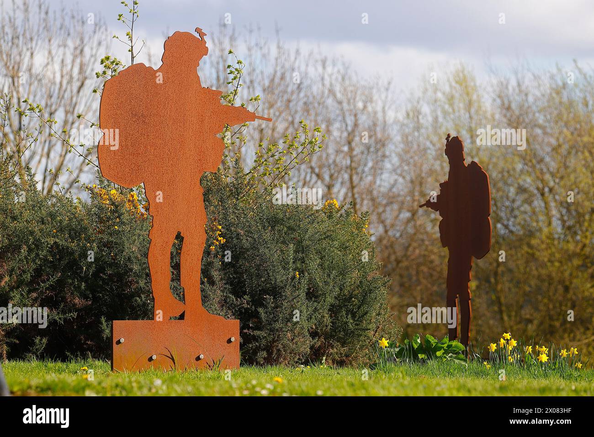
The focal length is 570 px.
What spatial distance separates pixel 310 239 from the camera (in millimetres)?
8055

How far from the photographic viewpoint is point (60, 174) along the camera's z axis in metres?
14.5

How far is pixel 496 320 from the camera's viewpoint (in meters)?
15.7

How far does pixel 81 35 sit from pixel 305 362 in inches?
507

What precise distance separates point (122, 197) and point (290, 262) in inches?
102

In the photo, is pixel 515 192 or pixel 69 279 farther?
pixel 515 192

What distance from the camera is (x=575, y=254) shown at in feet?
47.3

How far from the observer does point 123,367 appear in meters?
5.69

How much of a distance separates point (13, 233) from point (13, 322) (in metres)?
1.22

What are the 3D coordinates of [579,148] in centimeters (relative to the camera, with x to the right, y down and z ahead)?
(728, -180, 1478)

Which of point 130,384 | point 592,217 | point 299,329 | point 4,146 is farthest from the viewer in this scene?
point 592,217

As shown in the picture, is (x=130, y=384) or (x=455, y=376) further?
(x=455, y=376)

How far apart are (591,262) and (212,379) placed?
12392 millimetres

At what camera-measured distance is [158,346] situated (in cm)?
587

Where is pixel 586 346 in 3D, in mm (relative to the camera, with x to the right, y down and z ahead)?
(7024, 3110, 13922)

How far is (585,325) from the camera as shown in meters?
14.4

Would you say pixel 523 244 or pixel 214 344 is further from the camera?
pixel 523 244

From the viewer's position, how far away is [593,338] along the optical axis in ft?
45.6

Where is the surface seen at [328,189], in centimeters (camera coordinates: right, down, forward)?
(93, -87, 1703)

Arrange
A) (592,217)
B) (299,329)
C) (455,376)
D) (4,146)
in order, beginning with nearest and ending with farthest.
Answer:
1. (455,376)
2. (299,329)
3. (4,146)
4. (592,217)

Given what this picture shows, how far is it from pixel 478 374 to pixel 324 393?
3.00 m

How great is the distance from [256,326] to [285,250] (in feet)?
3.62
